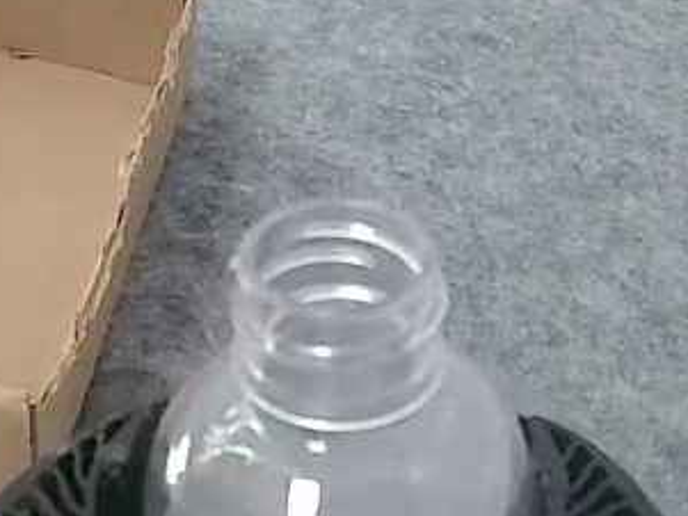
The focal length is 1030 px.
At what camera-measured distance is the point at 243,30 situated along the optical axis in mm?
382

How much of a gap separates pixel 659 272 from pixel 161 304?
0.521 feet

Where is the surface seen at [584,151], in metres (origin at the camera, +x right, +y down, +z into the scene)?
(0.085, -0.038, 0.365)

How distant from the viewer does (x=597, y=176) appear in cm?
35.8

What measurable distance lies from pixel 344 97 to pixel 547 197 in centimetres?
8.0

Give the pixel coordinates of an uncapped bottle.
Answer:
(339,343)

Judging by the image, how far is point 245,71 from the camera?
14.54 inches

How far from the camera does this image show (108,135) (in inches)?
13.42

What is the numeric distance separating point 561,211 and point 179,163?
12.8 cm

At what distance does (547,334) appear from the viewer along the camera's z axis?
31.1 centimetres

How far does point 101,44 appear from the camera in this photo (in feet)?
1.15

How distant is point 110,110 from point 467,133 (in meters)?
0.12

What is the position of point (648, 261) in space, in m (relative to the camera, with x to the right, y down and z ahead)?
(0.098, 0.001, 0.337)

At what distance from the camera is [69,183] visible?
326mm

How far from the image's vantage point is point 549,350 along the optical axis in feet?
1.01
